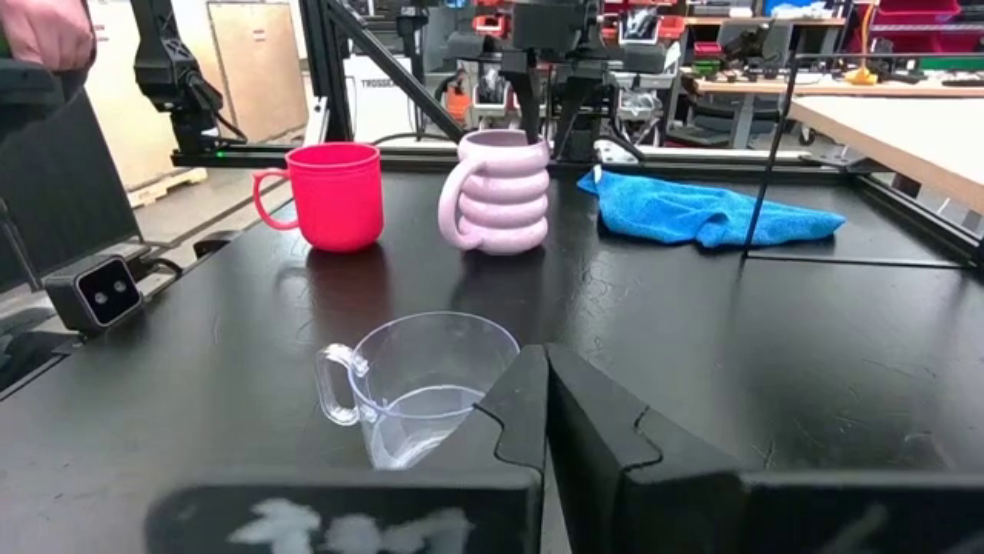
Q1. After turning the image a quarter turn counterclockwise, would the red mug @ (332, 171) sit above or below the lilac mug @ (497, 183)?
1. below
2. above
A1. 1

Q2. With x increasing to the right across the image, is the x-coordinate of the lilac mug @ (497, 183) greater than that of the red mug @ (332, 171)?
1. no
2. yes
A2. 2

